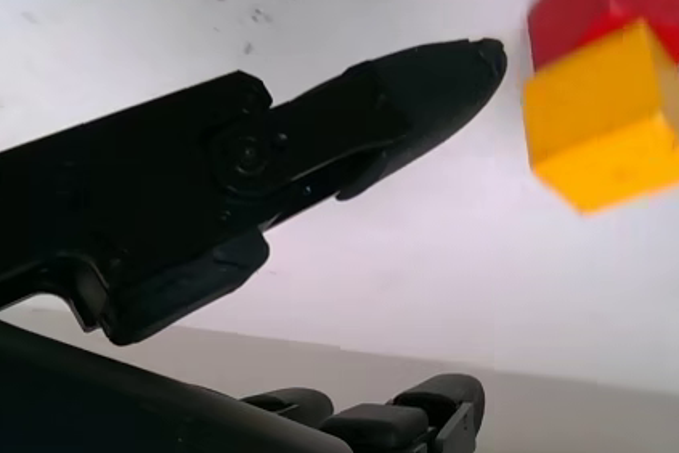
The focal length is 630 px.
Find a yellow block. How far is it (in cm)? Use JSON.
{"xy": [612, 129], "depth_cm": 22.5}
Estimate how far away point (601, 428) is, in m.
0.985
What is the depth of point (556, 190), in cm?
26.2
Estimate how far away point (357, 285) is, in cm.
61.6
